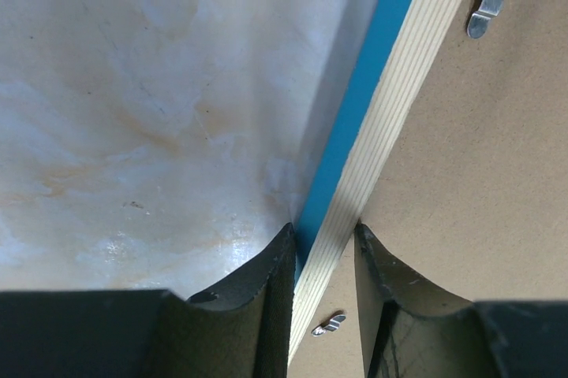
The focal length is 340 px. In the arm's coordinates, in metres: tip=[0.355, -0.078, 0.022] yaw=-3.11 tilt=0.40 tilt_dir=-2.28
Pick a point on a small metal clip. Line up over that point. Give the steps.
Small metal clip: at (331, 324)
Spot straight below the gripper: (326, 233)
Gap right in the picture ≈ 0.003 m
Gap up in the picture ≈ -0.069 m
Picture right, in the arm's axes = (cos(yaw), sin(yaw)) = (cos(-3.11), sin(-3.11)) = (-1.000, -0.032)
Picture up, in the arm's axes = (-sin(yaw), cos(yaw)) = (0.032, -1.000)
Move = gap right × picture right + gap up × picture up = 0.003 × (-1.000, -0.032) + (-0.069) × (0.032, -1.000) = (-0.005, 0.069) m
Goal = tip + move = (0.355, -0.078) + (-0.005, 0.069) = (0.350, -0.009) m
Distance to move = √((-0.005)² + 0.069²) = 0.069 m
Already lined up (within 0.02 m)? 0.069 ≥ 0.02, so no
